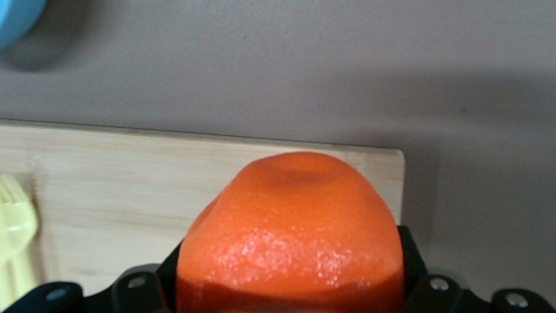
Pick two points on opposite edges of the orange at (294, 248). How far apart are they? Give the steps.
True size ≈ 6.8 cm
Endpoints: (181, 248), (401, 248)
Apparent size = 401 - 181 = 220 px
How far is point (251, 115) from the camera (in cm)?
26.8
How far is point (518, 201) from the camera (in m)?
0.258
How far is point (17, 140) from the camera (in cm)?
27.8
